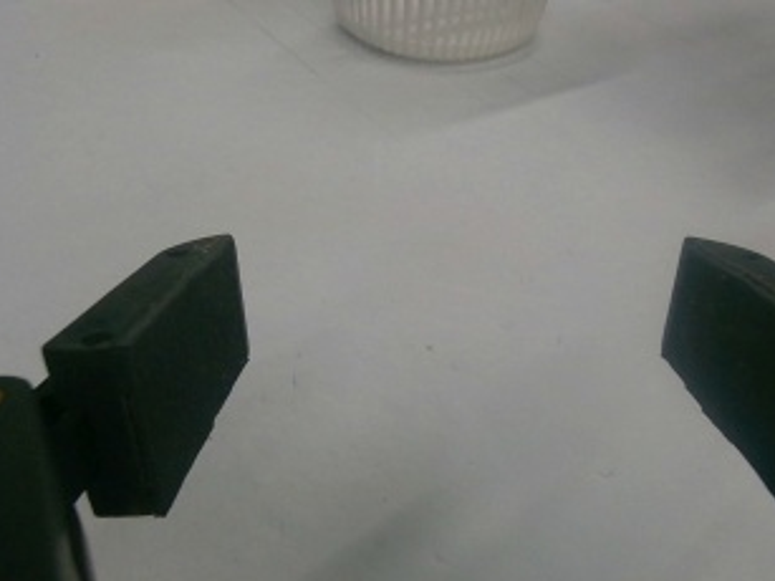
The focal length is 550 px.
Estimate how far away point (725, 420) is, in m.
0.089
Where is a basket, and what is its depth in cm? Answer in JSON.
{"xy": [437, 31], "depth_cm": 28.3}
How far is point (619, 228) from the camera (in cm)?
22.3
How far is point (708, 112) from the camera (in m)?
0.300
